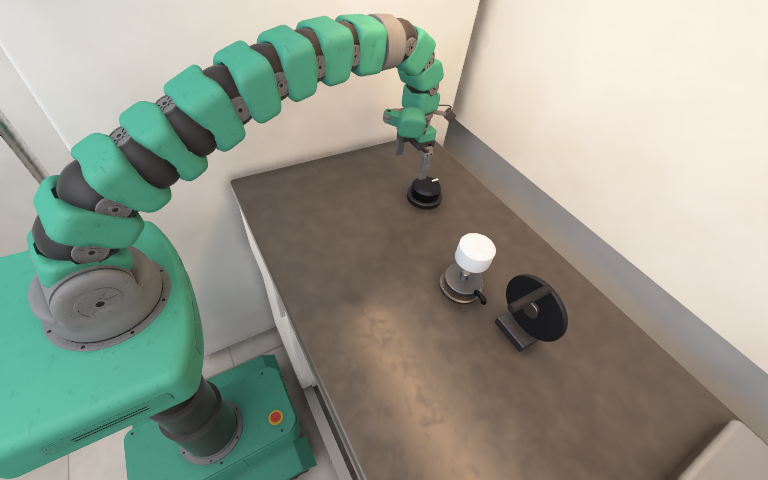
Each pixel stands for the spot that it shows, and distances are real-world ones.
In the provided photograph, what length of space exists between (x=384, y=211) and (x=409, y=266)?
198 millimetres

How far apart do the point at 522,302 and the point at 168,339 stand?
59.0 cm

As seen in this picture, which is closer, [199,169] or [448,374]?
[199,169]

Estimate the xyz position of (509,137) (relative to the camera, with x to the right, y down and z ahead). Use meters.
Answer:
(0.408, -0.333, 1.155)

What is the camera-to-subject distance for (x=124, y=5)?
66.1 cm

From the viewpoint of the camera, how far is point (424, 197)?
98.9 cm

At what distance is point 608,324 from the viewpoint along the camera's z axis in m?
0.813

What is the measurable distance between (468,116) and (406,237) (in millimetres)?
617

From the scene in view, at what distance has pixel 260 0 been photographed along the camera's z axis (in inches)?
30.02

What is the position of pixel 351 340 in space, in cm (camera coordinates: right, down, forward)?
(-6.6, 20.6, 72.7)

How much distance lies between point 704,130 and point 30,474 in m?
2.214

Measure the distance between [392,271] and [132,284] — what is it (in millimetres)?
511

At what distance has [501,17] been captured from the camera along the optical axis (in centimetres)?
104.0

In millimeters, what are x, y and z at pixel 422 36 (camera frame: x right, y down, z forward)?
(72, -383, 668)

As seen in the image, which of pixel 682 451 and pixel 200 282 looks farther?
pixel 200 282

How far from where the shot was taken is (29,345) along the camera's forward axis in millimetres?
544

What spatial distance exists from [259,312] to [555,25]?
4.768ft

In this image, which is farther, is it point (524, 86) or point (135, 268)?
point (524, 86)

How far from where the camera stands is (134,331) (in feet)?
1.880

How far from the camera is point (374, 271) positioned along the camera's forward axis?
0.850 m

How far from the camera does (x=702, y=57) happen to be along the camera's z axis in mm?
686

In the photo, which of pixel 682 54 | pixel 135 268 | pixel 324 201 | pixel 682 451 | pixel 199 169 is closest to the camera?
pixel 199 169

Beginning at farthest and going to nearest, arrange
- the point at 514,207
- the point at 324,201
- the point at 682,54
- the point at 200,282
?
1. the point at 514,207
2. the point at 200,282
3. the point at 324,201
4. the point at 682,54
